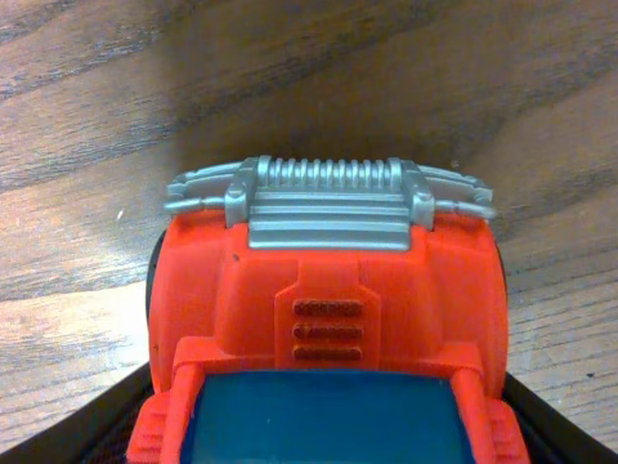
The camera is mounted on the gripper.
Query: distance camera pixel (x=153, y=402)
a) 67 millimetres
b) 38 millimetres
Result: a)
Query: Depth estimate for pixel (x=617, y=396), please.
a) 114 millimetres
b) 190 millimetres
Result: a)
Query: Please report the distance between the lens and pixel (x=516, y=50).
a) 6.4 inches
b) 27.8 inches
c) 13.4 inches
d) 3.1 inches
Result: d)
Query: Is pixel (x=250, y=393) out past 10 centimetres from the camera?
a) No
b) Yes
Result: a)
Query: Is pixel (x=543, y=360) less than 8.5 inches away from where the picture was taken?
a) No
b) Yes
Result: b)
